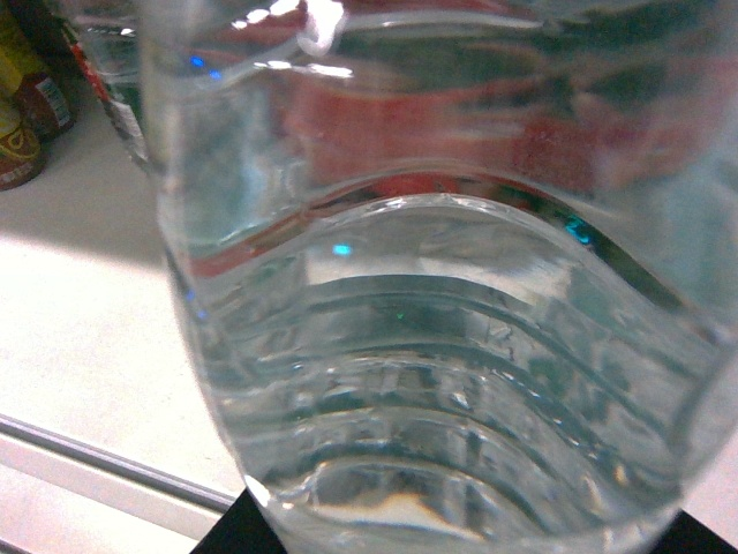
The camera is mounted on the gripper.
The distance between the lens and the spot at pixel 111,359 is 10 inches.
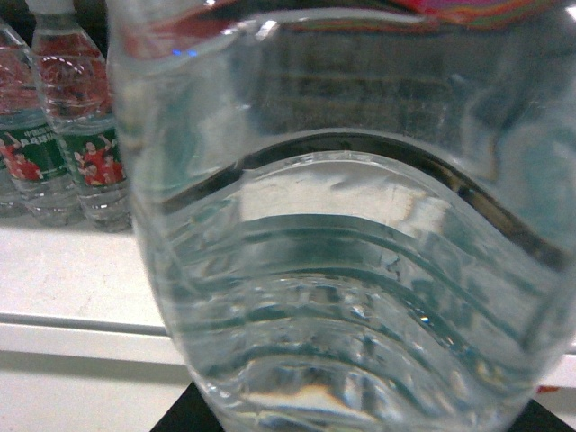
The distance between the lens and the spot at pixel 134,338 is 12 inches.
